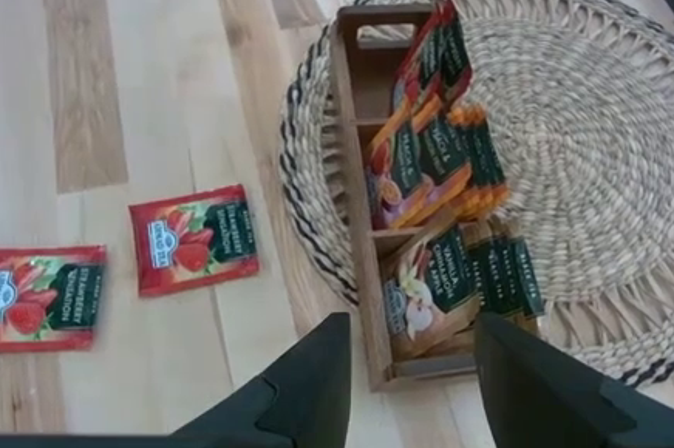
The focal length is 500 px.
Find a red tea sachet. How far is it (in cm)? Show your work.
Location: (36, 288)
Edge pixels: (30, 249), (30, 351)
Size in the image = 351 − 249 = 102 px
True size ≈ 6.5 cm
Depth = focal length × true size ÷ size in the image = 500 × 6.5 ÷ 102 = 31.9 cm
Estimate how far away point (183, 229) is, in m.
0.329
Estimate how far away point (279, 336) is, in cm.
31.1
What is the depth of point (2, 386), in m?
0.285
